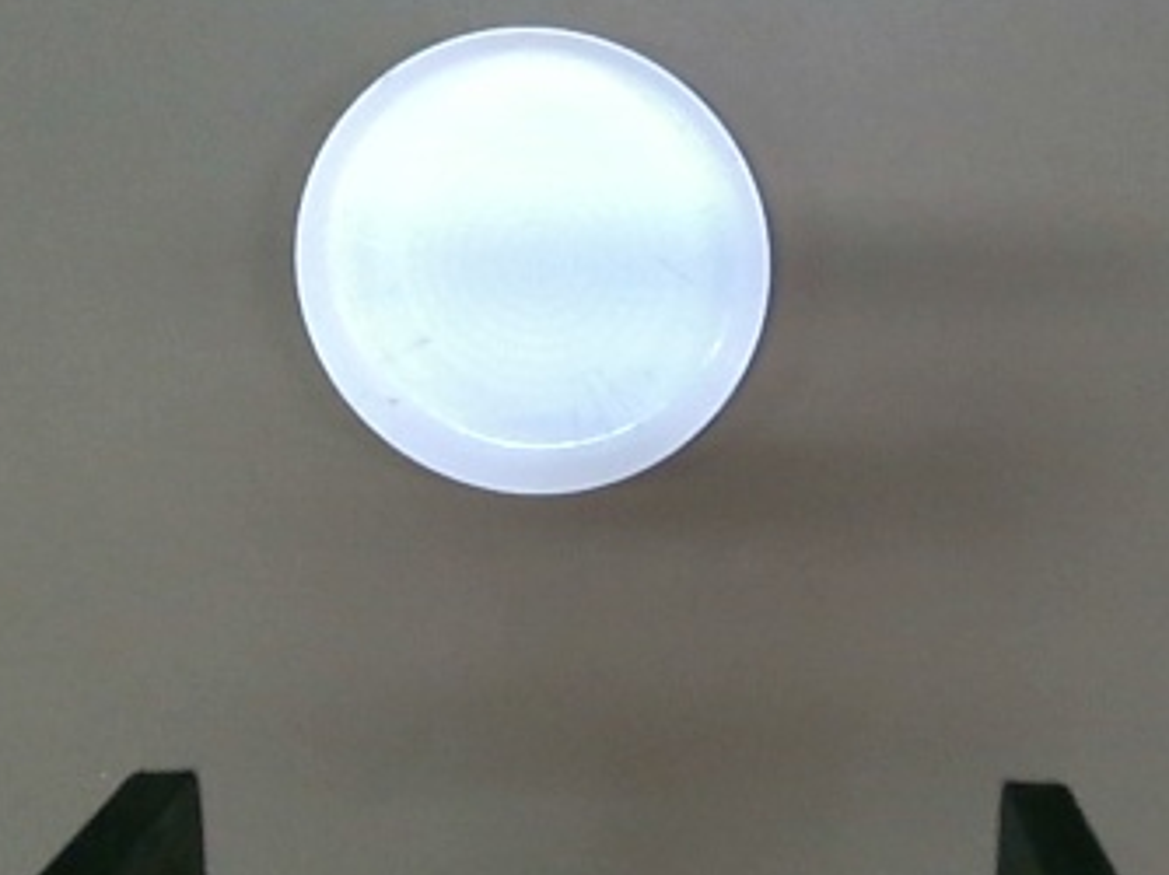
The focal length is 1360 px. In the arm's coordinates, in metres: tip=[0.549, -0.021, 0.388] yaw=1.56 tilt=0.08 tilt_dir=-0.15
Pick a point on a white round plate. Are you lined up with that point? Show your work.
White round plate: at (533, 243)
Going straight down, the gripper lands at: (675, 287)
Gap right in the image ≈ -0.056 m
Gap up in the image ≈ 0.017 m
Image right, in the arm's axes = (cos(yaw), sin(yaw)) = (cos(1.56), sin(1.56)) = (0.011, 1.000)
Image up, in the arm's axes = (-sin(yaw), cos(yaw)) = (-1.000, 0.011)
Move = gap right × image right + gap up × image up = -0.056 × (0.011, 1.000) + 0.017 × (-1.000, 0.011) = (-0.018, -0.056) m
Target = tip + move = (0.549, -0.021) + (-0.018, -0.056) = (0.531, -0.077) m
Distance to move = √((-0.018)² + (-0.056)²) = 0.059 m
Lined up (within 0.02 m)? 0.059 ≥ 0.02, so no
